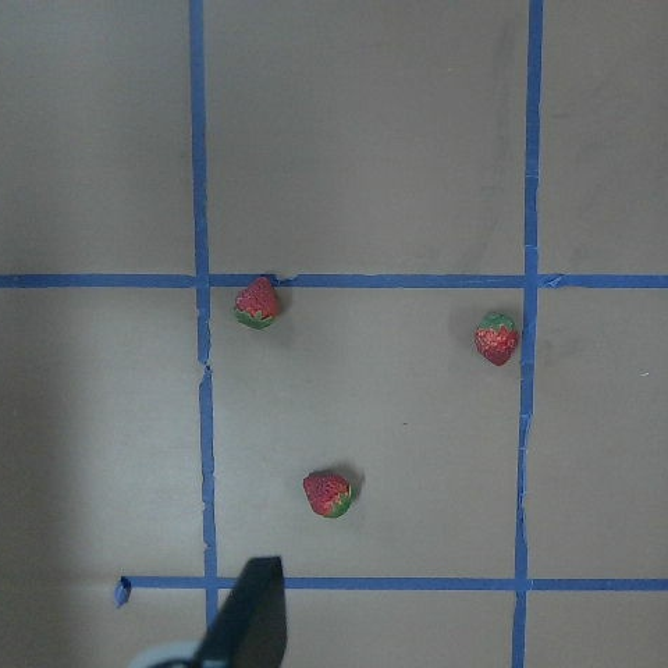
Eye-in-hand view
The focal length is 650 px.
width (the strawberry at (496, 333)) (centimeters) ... 3
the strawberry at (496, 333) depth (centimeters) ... 45
